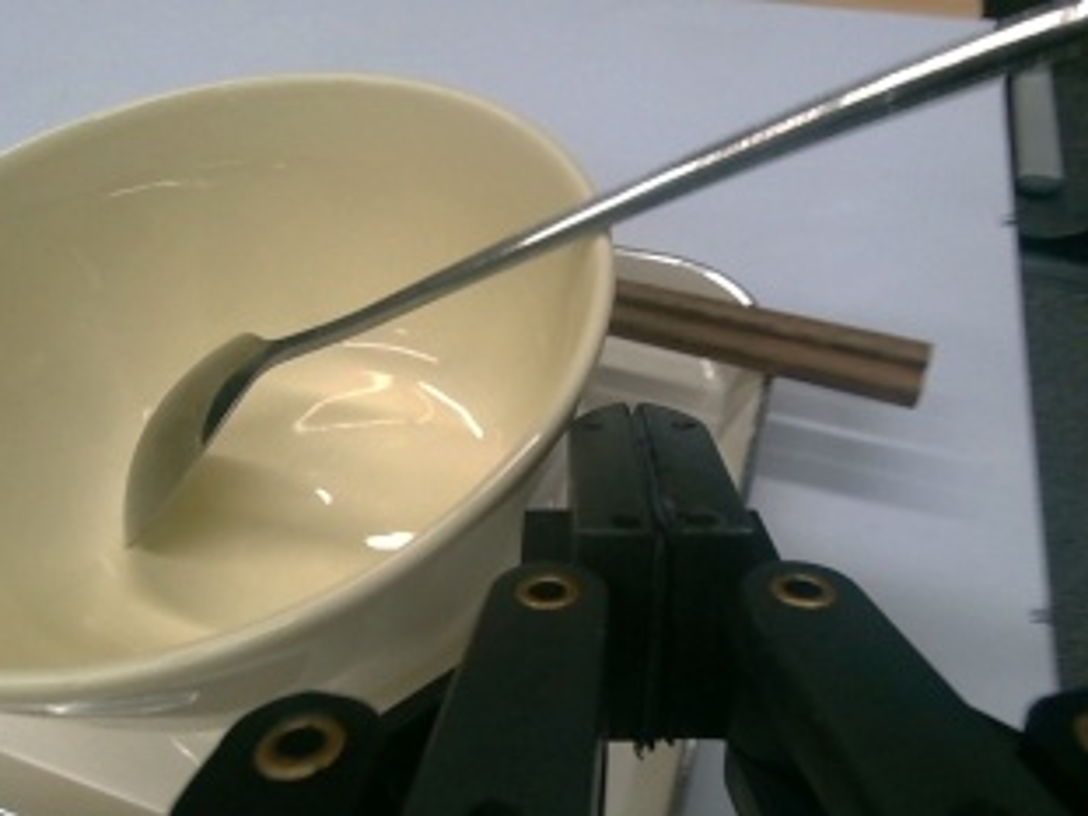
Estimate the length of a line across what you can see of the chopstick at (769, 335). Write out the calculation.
Actual size: about 1.3 cm
Edges: (762, 369), (774, 314)
Size in the image = sqrt((774 - 762)^2 + (369 - 314)^2) = 56 px
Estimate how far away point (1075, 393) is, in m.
1.015
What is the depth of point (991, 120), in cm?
25.2
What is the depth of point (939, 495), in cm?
16.5
